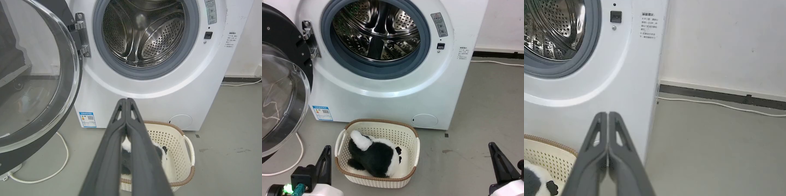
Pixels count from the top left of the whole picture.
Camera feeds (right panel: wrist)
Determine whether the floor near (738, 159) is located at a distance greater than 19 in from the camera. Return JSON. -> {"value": true}
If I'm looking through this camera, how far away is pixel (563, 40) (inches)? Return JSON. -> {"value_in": 31.5}
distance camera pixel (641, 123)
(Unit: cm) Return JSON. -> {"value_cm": 54.0}
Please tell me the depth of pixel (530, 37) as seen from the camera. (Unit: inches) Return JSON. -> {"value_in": 25.3}
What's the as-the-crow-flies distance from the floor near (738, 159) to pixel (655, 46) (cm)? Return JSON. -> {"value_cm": 57.7}
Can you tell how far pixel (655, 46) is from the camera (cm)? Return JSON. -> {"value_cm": 43.0}
